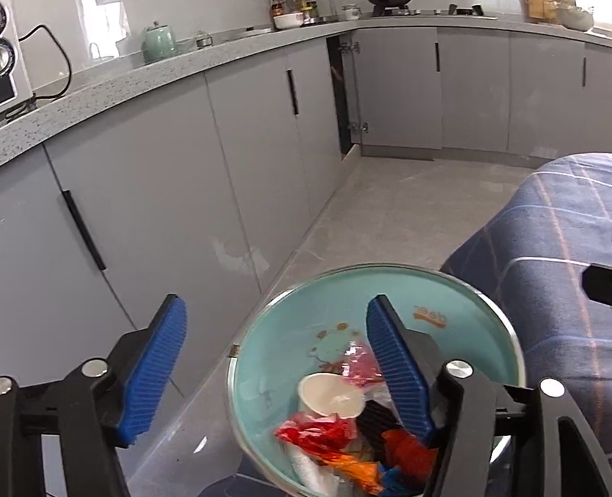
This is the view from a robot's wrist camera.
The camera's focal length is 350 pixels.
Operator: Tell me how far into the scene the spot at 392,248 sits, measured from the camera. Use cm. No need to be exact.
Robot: 127 cm
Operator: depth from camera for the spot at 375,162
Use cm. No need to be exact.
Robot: 186 cm
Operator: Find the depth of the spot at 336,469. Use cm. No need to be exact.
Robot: 30 cm
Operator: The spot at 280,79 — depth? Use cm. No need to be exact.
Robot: 94 cm
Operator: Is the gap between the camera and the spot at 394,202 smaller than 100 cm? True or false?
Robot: false
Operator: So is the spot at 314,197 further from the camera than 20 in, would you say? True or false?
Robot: true
